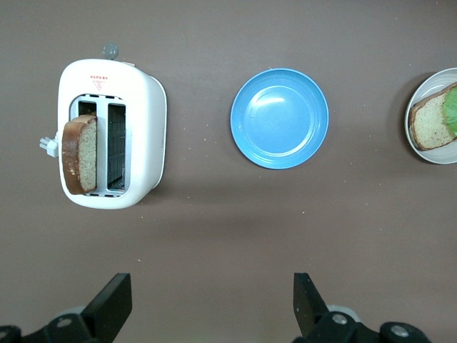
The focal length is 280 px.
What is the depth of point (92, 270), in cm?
61.3
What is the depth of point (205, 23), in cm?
53.3
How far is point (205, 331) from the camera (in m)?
0.660
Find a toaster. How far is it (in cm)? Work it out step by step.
Location: (126, 98)
Edges: (98, 208), (109, 60)
Apparent span = sqrt((109 - 98)^2 + (208 - 60)^2) = 148 px
True span ≈ 21.8 cm
Distance from the camera = focal length * true span / apparent span = 280 * 21.8 / 148 = 41.2 cm
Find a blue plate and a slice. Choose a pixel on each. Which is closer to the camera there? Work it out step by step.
Blue plate: at (280, 108), depth ≈ 56.7 cm
Slice: at (80, 131), depth ≈ 34.8 cm
Depths: 34.8 < 56.7
Closer to the camera: slice
